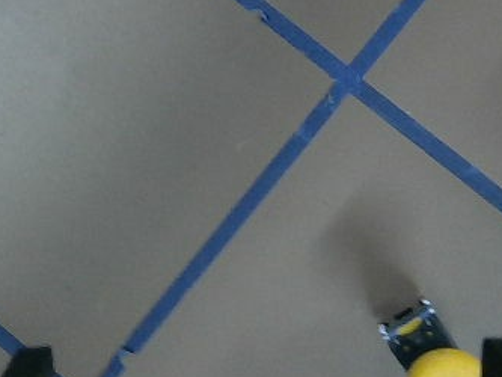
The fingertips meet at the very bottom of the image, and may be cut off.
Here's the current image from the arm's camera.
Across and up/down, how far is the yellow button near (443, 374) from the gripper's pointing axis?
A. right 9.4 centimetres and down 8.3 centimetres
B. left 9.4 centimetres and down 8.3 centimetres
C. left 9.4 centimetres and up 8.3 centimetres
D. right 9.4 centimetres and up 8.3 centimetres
A. right 9.4 centimetres and down 8.3 centimetres
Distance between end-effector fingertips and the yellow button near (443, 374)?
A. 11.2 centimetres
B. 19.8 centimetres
B. 19.8 centimetres
